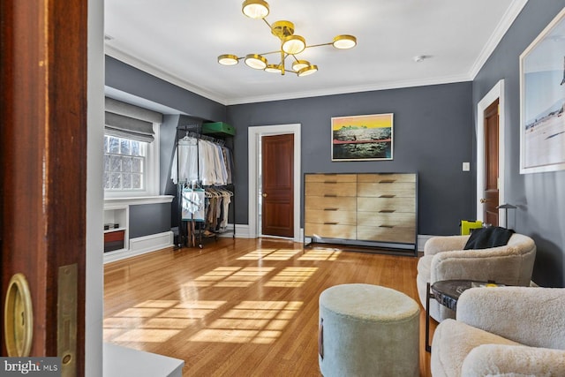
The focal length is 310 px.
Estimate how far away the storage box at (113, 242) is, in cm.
415.2
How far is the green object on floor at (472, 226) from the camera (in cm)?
341.2
